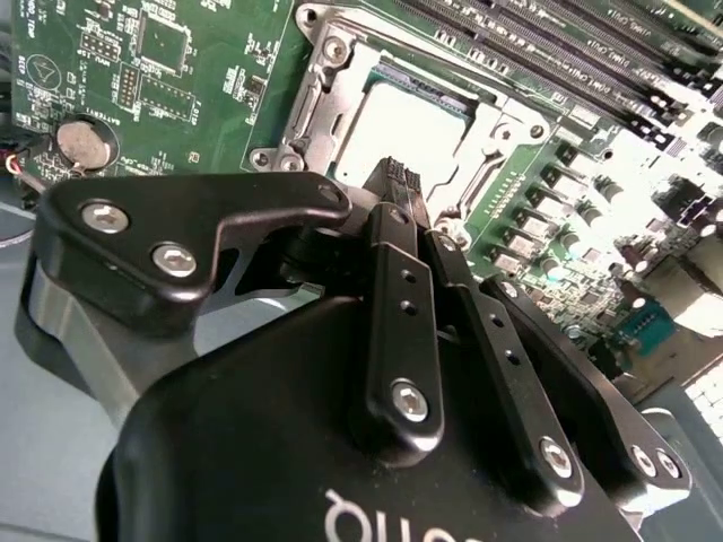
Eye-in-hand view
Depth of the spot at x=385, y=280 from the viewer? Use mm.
94
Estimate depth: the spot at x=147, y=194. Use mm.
84
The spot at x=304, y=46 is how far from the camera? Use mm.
160
